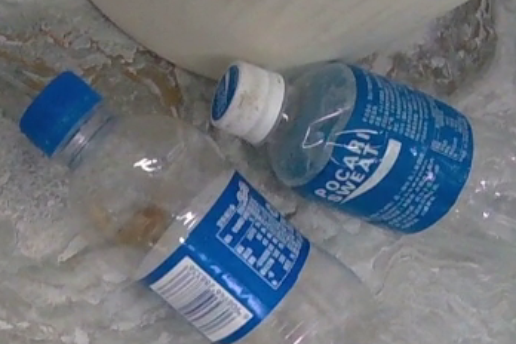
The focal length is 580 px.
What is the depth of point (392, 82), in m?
0.252
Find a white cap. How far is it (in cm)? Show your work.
Pixel: (251, 92)
Opposite edges: (236, 135), (259, 68)
Span in the image = √((259 − 236)² + (135 − 68)²) = 71 px
True span ≈ 2.9 cm
Distance from the camera = focal length × true span / span in the image = 580 × 2.9 / 71 = 23.7 cm
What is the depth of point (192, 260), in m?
0.204
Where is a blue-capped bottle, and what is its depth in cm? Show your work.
Pixel: (286, 313)
Opposite edges: (145, 284), (244, 179)
Span in the image = √((244 − 145)² + (284 − 179)²) = 144 px
True span ≈ 5.3 cm
Distance from the camera = focal length × true span / span in the image = 580 × 5.3 / 144 = 21.3 cm
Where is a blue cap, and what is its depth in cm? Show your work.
Pixel: (65, 100)
Opposite edges: (33, 139), (83, 81)
Span in the image = √((83 − 33)² + (139 − 81)²) = 77 px
True span ≈ 2.8 cm
Distance from the camera = focal length × true span / span in the image = 580 × 2.8 / 77 = 21.1 cm
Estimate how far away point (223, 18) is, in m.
0.230
